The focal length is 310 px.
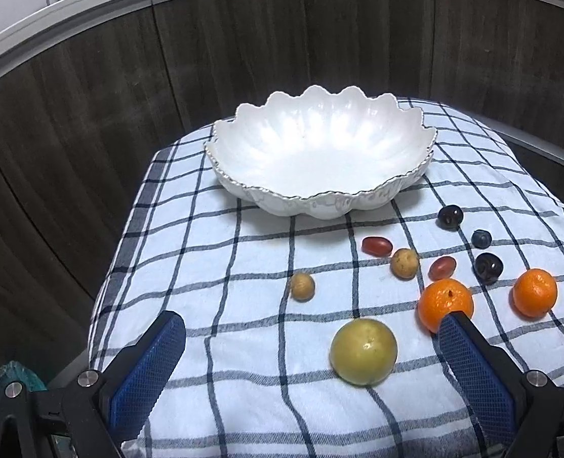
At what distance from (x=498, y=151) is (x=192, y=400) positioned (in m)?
0.50

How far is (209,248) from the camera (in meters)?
0.33

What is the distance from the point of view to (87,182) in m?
0.53

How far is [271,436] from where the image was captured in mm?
182

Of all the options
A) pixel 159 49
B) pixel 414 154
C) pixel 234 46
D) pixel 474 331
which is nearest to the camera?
pixel 474 331

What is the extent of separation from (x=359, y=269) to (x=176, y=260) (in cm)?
18.8

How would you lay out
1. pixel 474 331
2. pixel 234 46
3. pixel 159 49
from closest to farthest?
pixel 474 331 → pixel 159 49 → pixel 234 46

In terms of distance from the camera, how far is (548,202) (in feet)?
0.93

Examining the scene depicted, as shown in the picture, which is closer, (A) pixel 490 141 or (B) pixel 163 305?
(B) pixel 163 305

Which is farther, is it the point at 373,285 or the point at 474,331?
the point at 373,285

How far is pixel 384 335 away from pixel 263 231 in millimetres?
184

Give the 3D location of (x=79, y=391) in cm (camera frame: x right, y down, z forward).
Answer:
(-5.5, 4.3, 6.2)

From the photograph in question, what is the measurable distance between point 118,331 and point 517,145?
0.79 metres

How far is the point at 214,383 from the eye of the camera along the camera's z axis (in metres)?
0.22

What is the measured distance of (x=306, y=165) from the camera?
409 mm

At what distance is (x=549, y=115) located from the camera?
1.424 feet

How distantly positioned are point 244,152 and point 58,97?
37.7 cm

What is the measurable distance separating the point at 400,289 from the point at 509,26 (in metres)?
0.58

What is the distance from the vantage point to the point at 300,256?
0.30 m

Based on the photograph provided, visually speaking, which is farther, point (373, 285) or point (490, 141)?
point (490, 141)

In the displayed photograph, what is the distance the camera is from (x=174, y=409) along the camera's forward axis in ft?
0.66

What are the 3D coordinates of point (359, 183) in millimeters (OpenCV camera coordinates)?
(93, -55, 365)

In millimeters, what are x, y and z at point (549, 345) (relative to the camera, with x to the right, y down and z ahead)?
(221, 101, 175)
